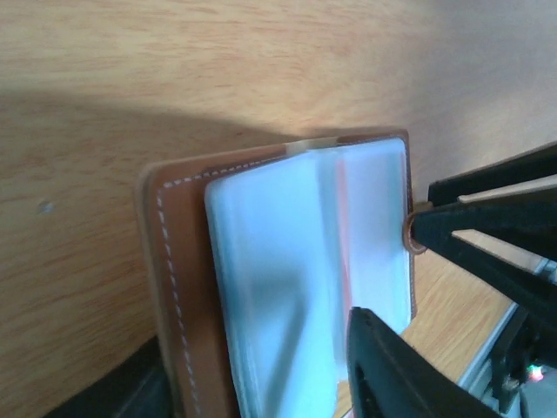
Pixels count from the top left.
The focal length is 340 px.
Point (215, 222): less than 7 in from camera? yes
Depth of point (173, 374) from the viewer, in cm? 7.1 cm, roughly.
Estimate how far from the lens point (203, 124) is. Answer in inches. It's roughly 4.0 in from the lens.
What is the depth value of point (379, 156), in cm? It's 14.7 cm away.
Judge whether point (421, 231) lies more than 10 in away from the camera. no
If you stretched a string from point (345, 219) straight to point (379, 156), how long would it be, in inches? That's roughly 1.4 in.
